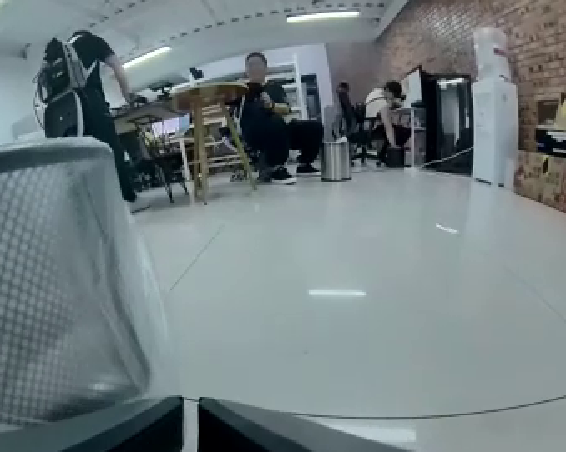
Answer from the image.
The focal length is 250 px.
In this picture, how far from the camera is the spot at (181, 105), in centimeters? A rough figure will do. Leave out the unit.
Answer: 161
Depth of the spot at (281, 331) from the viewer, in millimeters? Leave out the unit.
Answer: 372
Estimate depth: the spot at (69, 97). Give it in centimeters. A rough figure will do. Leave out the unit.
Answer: 114
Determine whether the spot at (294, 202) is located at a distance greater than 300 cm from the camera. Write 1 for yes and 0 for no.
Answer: 0
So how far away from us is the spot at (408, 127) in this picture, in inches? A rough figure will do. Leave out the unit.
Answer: 134
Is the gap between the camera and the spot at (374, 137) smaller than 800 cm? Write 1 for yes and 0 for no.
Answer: 1
